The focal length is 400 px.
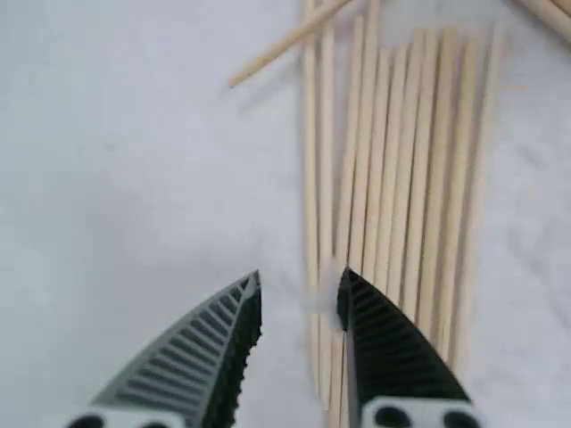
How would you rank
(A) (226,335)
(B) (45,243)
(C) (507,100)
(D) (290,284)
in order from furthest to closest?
(B) (45,243) > (D) (290,284) > (C) (507,100) > (A) (226,335)

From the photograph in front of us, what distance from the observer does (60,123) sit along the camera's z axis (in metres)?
0.211

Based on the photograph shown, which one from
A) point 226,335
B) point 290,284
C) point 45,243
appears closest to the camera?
point 226,335

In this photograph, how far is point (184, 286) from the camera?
0.680ft

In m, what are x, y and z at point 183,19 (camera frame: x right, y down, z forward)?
(-0.048, -0.091, 0.187)

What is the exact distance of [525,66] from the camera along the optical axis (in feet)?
0.512

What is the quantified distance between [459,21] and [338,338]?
5.72 inches

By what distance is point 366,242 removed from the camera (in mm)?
181

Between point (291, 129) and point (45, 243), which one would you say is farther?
point (45, 243)

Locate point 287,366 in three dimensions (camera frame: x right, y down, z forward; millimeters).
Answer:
(1, 75, 200)

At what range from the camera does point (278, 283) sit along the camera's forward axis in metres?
0.194

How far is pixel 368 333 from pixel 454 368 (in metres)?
0.102

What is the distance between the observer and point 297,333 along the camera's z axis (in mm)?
196

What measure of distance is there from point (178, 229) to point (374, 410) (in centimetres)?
14.9

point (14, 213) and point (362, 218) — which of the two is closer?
point (362, 218)

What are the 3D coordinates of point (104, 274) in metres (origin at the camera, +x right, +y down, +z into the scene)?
(-0.098, 0.032, 0.218)

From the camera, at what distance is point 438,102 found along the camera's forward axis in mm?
165

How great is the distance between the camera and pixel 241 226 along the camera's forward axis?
195mm

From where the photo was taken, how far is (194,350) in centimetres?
9.5

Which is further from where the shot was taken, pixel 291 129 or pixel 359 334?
pixel 291 129

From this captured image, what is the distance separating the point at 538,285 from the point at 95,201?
0.213m

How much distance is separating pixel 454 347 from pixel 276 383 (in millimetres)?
87

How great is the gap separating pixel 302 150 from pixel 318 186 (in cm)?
1.8
